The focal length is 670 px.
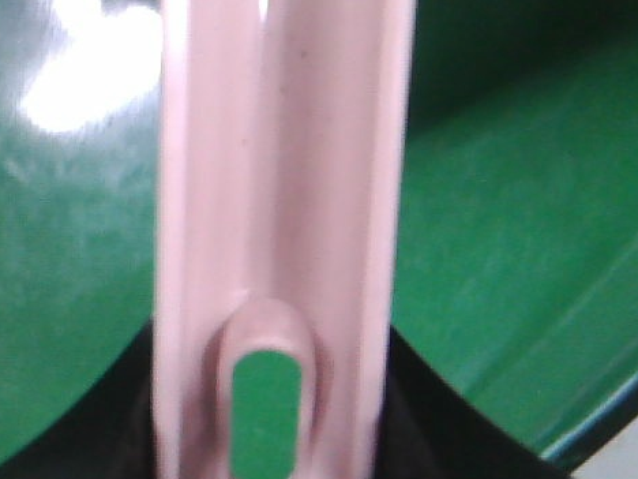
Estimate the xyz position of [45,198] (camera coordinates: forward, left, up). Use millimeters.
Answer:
(178, 74, 11)

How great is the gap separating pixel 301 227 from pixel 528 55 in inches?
3.54

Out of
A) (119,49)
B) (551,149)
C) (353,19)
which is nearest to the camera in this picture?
(353,19)

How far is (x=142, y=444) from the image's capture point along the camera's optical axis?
74 mm

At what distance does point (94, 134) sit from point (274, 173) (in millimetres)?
79

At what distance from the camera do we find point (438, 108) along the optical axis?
0.564 feet

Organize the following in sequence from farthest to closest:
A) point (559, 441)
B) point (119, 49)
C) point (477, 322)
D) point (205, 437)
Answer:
point (559, 441)
point (477, 322)
point (119, 49)
point (205, 437)

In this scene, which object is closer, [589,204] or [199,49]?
[199,49]

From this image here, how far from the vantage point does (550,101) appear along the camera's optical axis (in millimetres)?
172

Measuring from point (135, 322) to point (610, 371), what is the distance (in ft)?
0.484

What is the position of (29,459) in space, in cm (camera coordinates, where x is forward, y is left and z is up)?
(7.0, 3.0, -2.3)

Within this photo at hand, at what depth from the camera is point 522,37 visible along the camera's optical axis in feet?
0.536

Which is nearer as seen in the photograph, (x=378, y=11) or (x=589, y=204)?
(x=378, y=11)

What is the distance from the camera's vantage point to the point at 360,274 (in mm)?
96

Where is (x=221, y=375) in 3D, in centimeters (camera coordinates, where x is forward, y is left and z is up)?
(9.4, 1.4, -1.9)

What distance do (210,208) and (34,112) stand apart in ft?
0.285

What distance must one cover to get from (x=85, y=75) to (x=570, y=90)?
120 millimetres

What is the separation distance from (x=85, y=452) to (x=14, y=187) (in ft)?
0.408

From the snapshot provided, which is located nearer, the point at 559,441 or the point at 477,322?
the point at 477,322

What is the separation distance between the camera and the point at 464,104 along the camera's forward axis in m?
0.171

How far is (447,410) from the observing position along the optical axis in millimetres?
86

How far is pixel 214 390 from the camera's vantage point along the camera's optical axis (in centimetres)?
9.2

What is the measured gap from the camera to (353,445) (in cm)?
7.7
